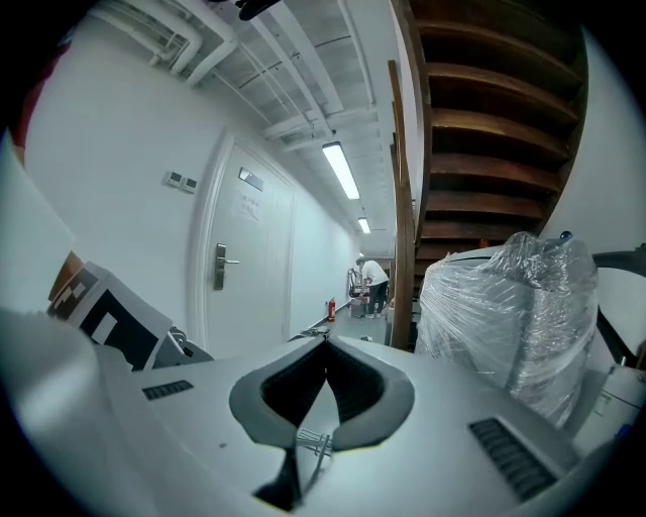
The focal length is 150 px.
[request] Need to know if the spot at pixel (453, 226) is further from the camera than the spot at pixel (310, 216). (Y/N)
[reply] N
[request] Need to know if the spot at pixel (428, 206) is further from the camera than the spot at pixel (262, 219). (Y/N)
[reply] N
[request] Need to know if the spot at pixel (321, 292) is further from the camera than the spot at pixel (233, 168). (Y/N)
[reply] Y
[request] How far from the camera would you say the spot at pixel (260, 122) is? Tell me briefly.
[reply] 1.36 meters or so.
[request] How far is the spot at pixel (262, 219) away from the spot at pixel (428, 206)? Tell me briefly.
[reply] Estimated: 1.61 meters.
